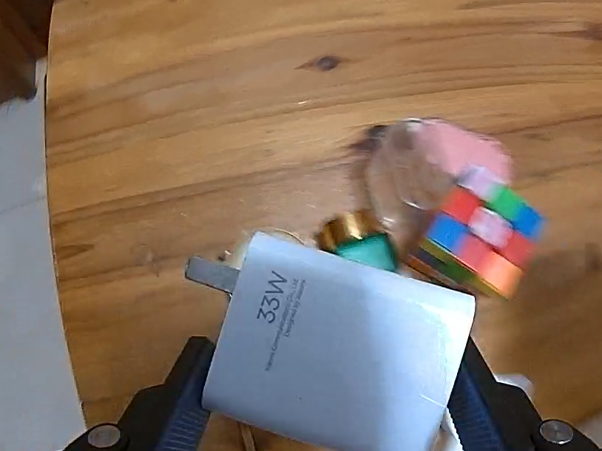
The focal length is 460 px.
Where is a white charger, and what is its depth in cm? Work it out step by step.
Pixel: (339, 355)
Endpoints: (225, 318), (452, 390)
Size in the image = √((452 - 225)² + (390 - 318)²) = 238 px
Real size ≈ 5.2 cm
Distance = focal length × real size / size in the image = 460 × 5.2 / 238 = 10.1 cm
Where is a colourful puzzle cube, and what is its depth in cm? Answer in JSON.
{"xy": [479, 239], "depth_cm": 23.2}
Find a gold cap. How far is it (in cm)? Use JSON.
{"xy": [362, 239], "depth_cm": 24.5}
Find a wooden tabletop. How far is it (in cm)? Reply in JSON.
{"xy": [399, 30], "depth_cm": 31.9}
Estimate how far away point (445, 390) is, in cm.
9.3
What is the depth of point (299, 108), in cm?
29.7
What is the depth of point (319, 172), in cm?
28.8
